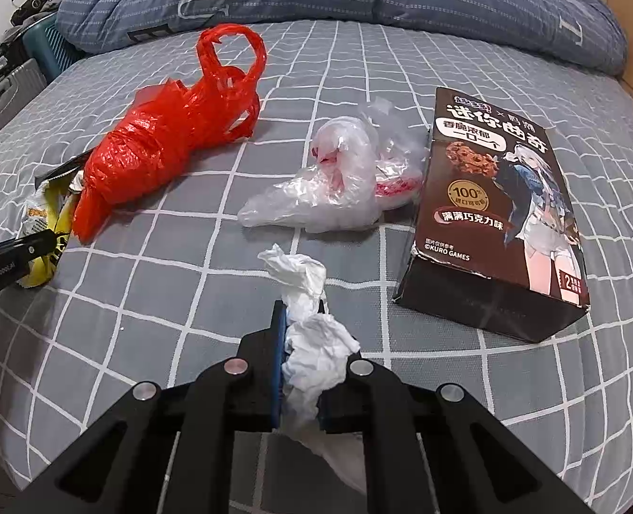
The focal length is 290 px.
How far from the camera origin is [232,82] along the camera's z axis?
0.171 metres

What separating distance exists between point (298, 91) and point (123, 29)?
74.9 cm

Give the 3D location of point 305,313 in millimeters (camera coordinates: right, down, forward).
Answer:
(-4, 21, 106)

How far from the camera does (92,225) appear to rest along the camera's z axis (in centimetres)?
16.2

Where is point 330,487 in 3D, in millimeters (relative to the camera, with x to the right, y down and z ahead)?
(7, 89, 88)

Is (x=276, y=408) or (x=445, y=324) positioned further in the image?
(x=445, y=324)

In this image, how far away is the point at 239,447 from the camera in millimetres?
98

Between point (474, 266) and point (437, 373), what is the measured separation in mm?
52

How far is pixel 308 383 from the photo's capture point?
0.083 m

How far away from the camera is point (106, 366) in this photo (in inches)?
4.71

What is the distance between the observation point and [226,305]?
0.463ft

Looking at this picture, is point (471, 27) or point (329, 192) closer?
point (329, 192)

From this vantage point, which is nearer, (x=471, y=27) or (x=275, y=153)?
(x=275, y=153)

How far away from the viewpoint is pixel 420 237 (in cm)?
10.7

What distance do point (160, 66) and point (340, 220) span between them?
0.497 metres

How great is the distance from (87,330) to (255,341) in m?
0.122

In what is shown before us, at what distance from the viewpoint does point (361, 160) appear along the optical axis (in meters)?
0.135

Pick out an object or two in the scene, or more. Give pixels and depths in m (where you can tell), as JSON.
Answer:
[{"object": "dark brown cookie box", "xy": [498, 195], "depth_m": 0.114}, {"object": "grey checked bedspread", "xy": [151, 309], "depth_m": 0.141}, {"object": "clear plastic bag", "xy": [337, 185]}, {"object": "crumpled white tissue", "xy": [293, 266], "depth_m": 0.117}]
